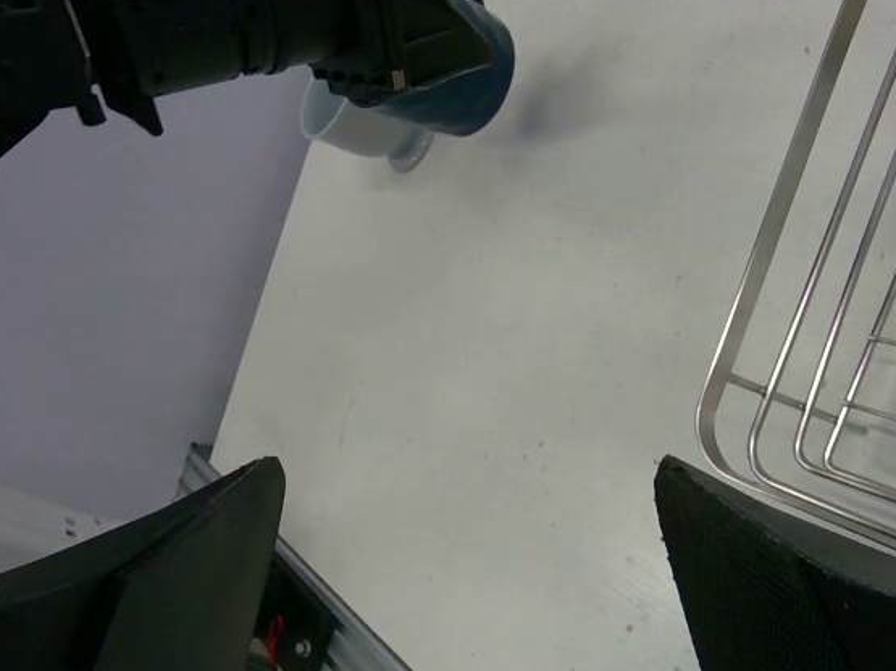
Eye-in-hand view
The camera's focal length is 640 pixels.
Looking at a transparency of this image from the side where it reads correctly, is the dish rack near (837,413) to the left or right? -> right
Would pulling the dish rack near (837,413) to the right bring it closer to the centre of the photo? -> no
